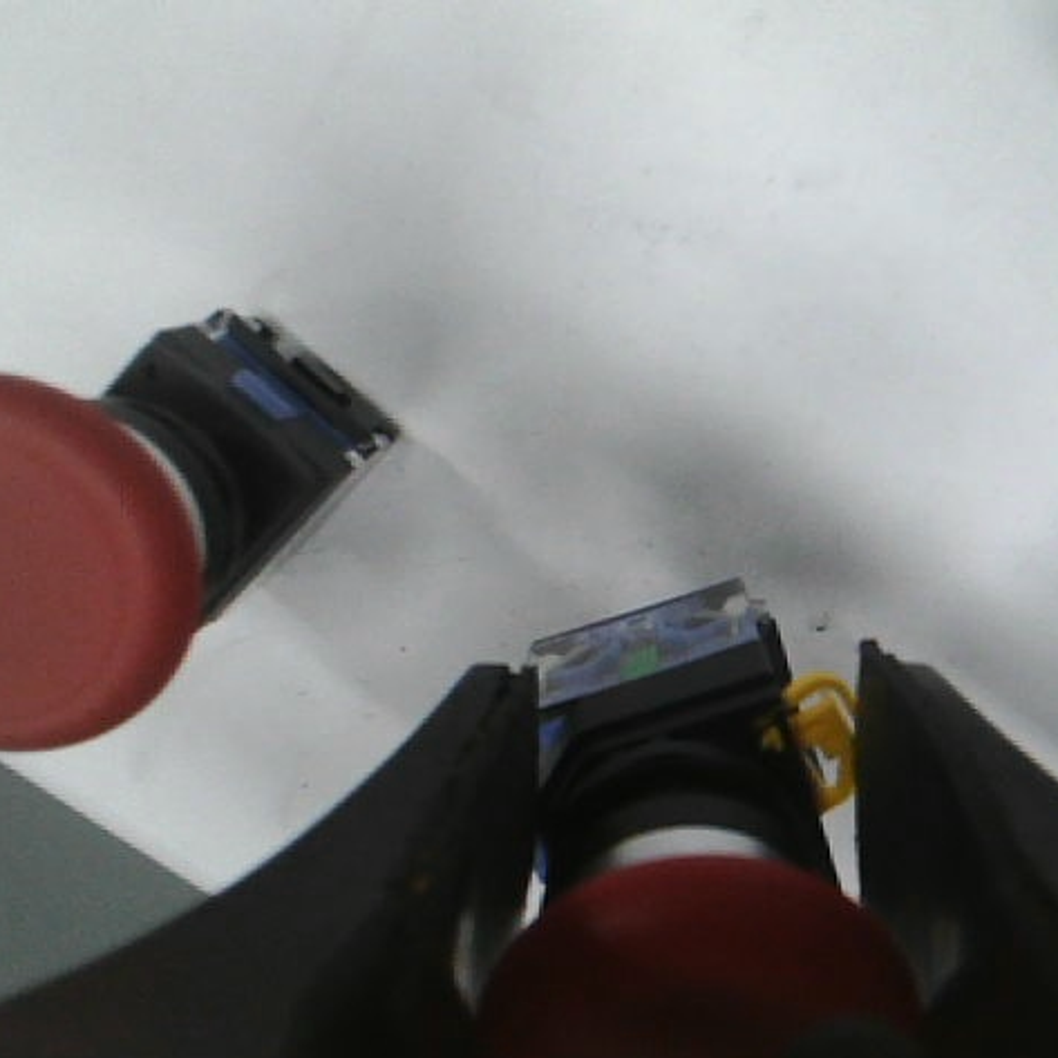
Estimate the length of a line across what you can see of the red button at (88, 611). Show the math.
Actual size: about 3.4 cm
Edges: (88, 403), (88, 737)
Size in pixels = 737 - 403 = 334 px
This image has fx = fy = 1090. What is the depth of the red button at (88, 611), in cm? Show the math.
Distance = focal length * actual size / size in pixels = 1090 * 3.4 / 334 = 11.1 cm
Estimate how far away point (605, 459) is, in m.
0.183
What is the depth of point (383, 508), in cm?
18.4
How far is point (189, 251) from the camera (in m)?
0.174
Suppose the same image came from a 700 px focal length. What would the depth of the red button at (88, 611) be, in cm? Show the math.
Distance = focal length * actual size / size in pixels = 700 * 3.4 / 334 = 7.1 cm
